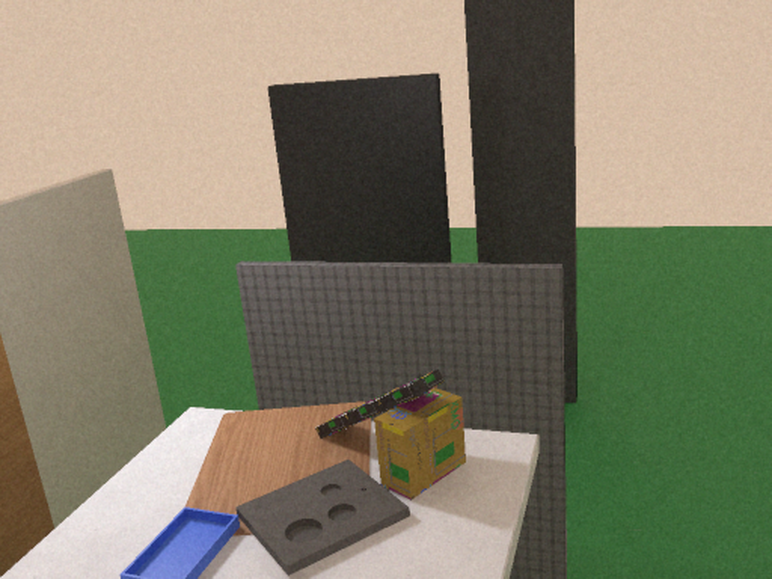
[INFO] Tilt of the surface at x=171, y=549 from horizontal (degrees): 1
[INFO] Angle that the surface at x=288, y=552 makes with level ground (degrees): 1
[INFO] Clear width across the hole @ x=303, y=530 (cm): 4.0
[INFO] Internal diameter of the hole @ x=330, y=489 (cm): 2.4
